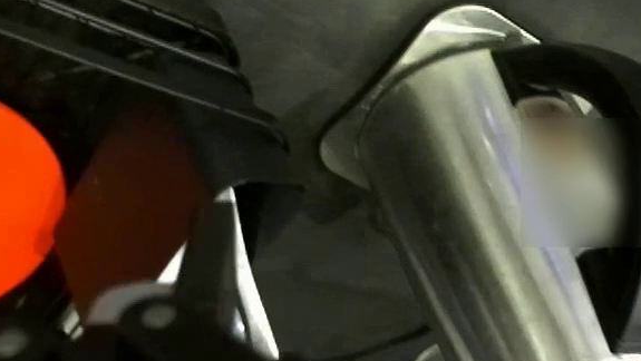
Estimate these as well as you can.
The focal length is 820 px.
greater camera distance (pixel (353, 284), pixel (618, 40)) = pixel (353, 284)
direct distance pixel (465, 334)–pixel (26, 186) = 0.261 m
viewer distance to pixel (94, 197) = 0.450 m
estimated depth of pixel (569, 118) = 0.468 m
